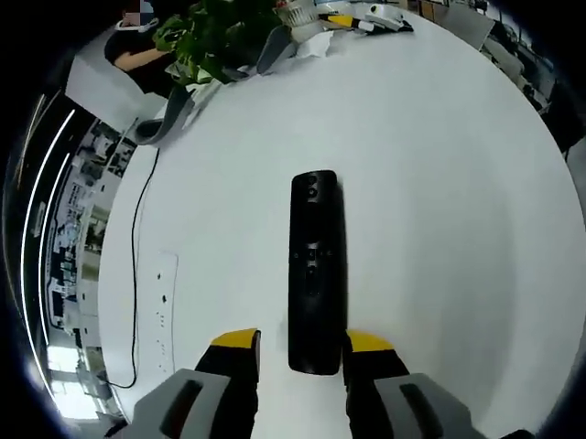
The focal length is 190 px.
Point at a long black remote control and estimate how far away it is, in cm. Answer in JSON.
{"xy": [316, 233], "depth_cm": 13.1}
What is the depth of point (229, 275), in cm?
16.5
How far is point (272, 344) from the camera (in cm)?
13.5
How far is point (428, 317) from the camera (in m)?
0.103
